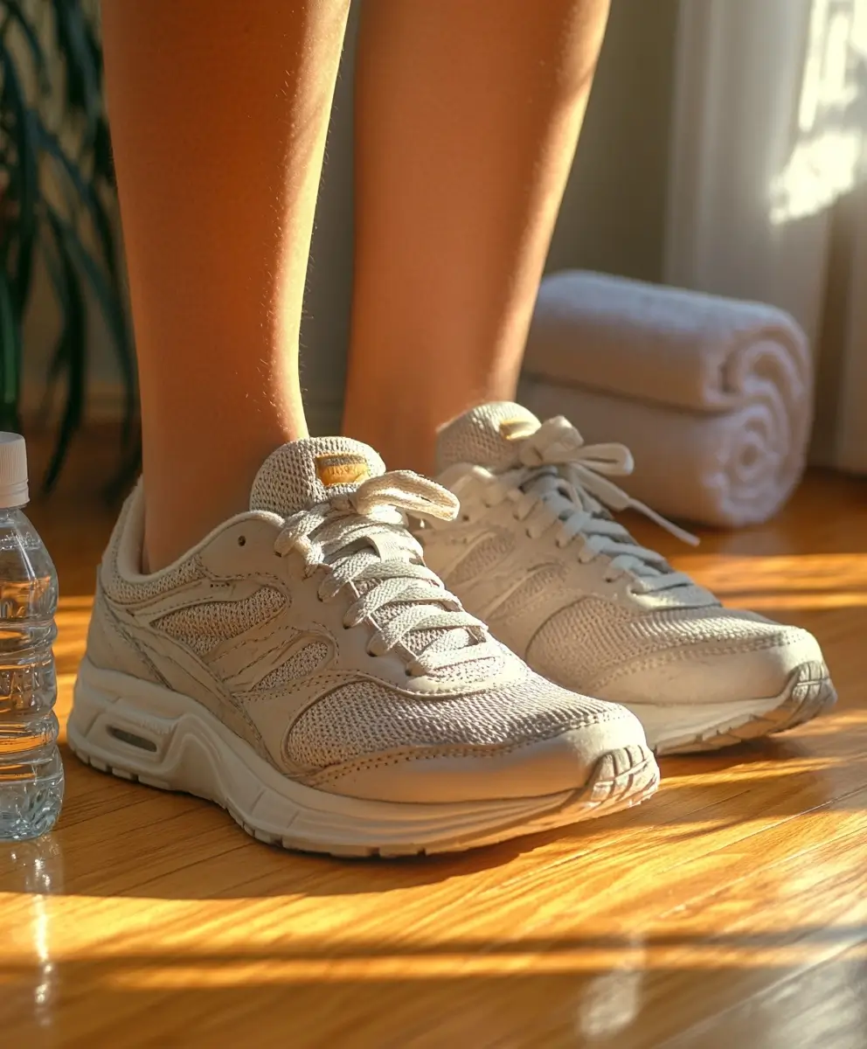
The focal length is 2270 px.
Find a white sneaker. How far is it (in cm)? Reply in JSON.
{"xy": [336, 677], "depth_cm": 84.3}
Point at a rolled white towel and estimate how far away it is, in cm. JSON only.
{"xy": [676, 392], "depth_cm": 136.5}
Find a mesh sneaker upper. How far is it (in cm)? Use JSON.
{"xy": [310, 644], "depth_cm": 85.3}
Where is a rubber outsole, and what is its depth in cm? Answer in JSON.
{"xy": [306, 811], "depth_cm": 83.6}
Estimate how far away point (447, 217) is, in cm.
97.0
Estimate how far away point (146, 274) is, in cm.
86.0
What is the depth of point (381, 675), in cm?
83.6
